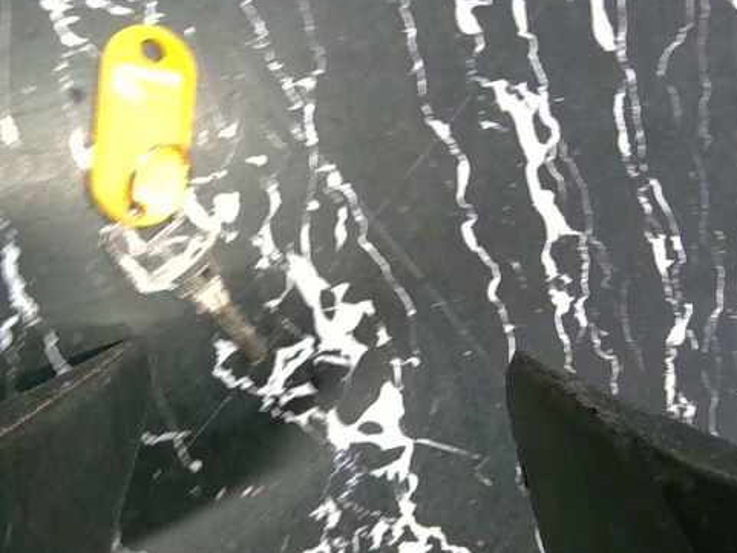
the spot at <518, 469> farther than the spot at <212, 101> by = 7 cm
the spot at <668, 320>-the spot at <681, 509> closer to camera = the spot at <681, 509>
distance between the spot at <212, 101> and the spot at <425, 314> = 9 cm
measured depth of the spot at <183, 256> = 15 cm
the spot at <589, 513> distance to camera = 10 cm
line length the spot at <589, 513> to the spot at <183, 256> = 11 cm
depth to the spot at <425, 314> = 20 cm
